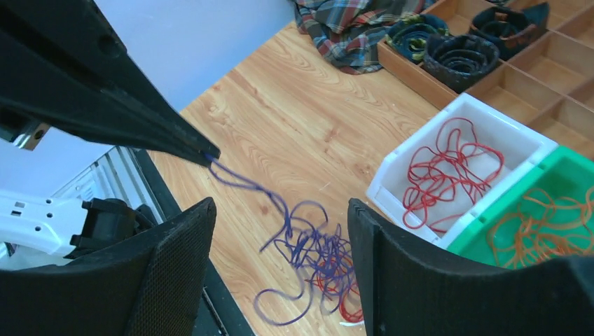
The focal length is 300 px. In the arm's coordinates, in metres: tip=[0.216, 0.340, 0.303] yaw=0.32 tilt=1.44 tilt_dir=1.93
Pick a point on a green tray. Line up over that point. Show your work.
Green tray: at (562, 175)
Where the gripper would land: (354, 298)
Gap right in the image ≈ 0.249 m
Gap up in the image ≈ 0.106 m
Image right, in the arm's axes = (cos(yaw), sin(yaw)) = (cos(0.32), sin(0.32)) = (0.949, 0.315)
Image up, in the arm's axes = (-sin(yaw), cos(yaw)) = (-0.315, 0.949)
Move = gap right × image right + gap up × image up = 0.249 × (0.949, 0.315) + 0.106 × (-0.315, 0.949) = (0.203, 0.179) m
New position = tip + move = (0.216, 0.340) + (0.203, 0.179) = (0.419, 0.519) m
Length of the move = √(0.203² + 0.179²) = 0.271 m
Lined up before the move (within 0.02 m)? 0.271 ≥ 0.02, so no
